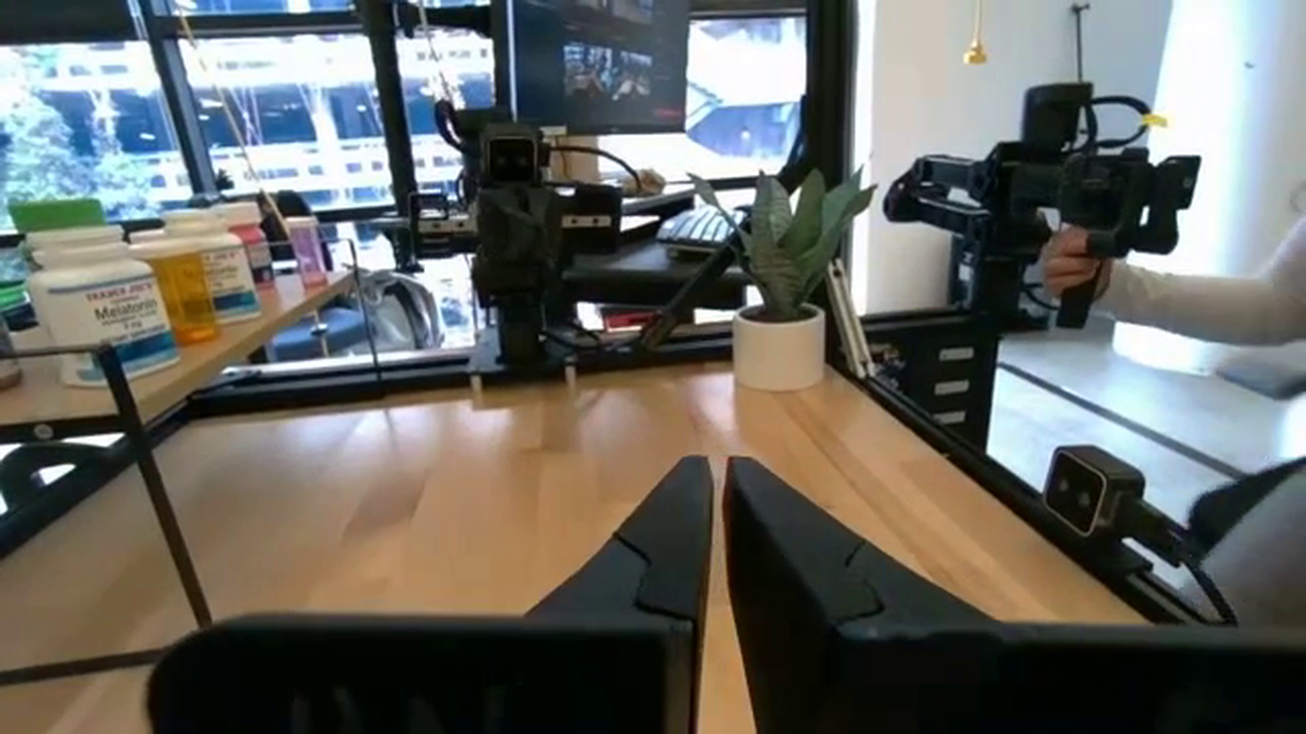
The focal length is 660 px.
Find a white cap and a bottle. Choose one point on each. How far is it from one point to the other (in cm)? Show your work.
White cap: at (78, 235), depth: about 34.6 cm
Bottle: at (174, 257), depth: about 40.5 cm
Gap in the image plane: about 0.7 cm
Depth gap = 40.5 - 34.6 = 5.9 cm
Total distance = sqrt(gap in the image plane^2 + depth gap^2) = sqrt(0.7^2 + 5.9^2) = 5.9 cm
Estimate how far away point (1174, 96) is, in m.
2.368
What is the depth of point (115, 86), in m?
2.671
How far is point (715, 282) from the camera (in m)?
0.770
